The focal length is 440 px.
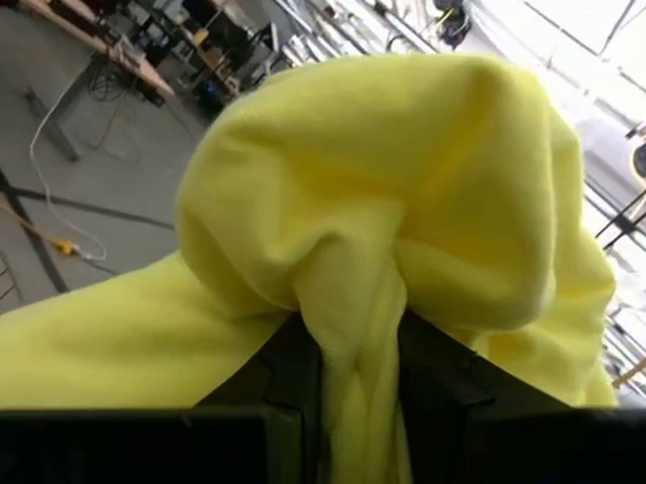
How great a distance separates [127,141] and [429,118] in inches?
157.03

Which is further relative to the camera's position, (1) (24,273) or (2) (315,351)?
(1) (24,273)

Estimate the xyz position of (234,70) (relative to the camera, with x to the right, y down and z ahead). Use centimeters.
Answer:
(-92.3, -178.9, 446.6)

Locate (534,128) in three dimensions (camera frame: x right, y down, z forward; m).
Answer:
(0.037, -0.020, 0.078)

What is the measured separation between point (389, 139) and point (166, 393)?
0.075 meters

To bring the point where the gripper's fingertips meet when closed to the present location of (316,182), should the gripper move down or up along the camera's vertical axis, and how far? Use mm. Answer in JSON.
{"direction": "up", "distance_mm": 30}

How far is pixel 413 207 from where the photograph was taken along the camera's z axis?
8.8 centimetres

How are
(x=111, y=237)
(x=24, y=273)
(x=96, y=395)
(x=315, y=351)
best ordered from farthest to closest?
1. (x=111, y=237)
2. (x=24, y=273)
3. (x=96, y=395)
4. (x=315, y=351)

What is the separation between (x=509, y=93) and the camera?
76mm

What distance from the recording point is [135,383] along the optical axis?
0.325 ft

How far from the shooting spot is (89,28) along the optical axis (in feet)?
7.935

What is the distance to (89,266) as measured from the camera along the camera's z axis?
2180 mm

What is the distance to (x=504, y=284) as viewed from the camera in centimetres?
8.4

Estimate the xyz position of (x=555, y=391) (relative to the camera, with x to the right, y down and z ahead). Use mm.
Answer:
(54, 35, 102)

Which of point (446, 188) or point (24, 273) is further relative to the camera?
point (24, 273)

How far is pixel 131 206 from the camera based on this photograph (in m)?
2.928

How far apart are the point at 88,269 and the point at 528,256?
2.419 metres

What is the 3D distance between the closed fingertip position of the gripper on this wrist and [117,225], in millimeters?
2876

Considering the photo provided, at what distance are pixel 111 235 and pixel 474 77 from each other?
9.117 ft

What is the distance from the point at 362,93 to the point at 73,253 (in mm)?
2441

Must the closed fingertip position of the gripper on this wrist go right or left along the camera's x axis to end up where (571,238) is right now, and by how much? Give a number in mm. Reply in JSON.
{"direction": "right", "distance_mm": 52}

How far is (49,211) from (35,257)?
403 millimetres

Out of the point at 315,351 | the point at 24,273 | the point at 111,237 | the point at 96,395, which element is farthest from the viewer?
the point at 111,237

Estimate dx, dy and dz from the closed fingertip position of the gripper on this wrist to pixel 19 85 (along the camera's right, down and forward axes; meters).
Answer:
(-2.097, -1.099, 2.752)

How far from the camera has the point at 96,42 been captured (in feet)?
8.008

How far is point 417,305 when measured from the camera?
0.292 feet

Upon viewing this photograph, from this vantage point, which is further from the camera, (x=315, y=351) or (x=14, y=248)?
(x=14, y=248)
